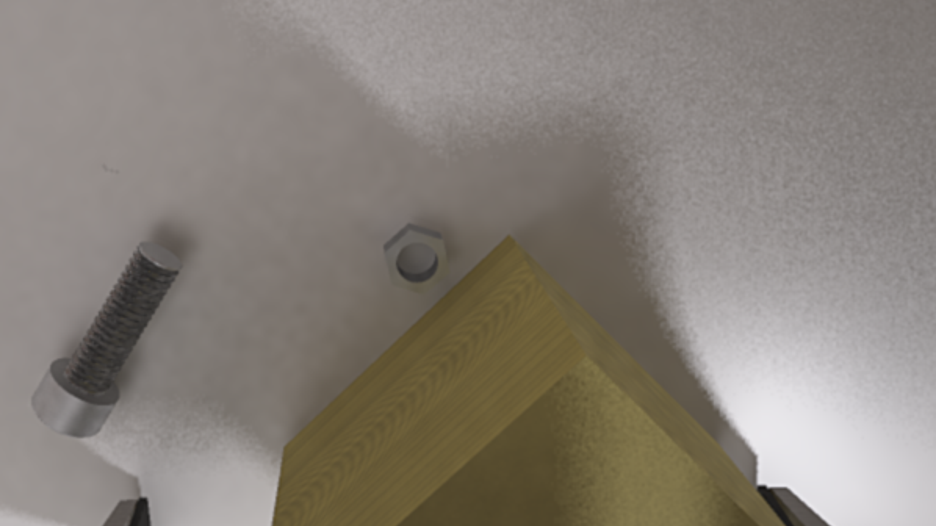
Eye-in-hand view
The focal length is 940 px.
Which way is the nut at (424,277) from the fingertips, left or right, and how far?

Left by 0.2 inches

Check which is nearer my gripper tips — the spot at pixel (813,24) or the bolt.
A) the bolt B) the spot at pixel (813,24)

A)

How far forward must the end effector still travel before its fingertips draw level with the spot at pixel (257,365)?

0.2 inches

How should I move — left/right, up/down — so the gripper aims at the block?
A) right by 0.1 inches, up by 1.6 inches B) right by 0.1 inches, down by 1.6 inches

A)

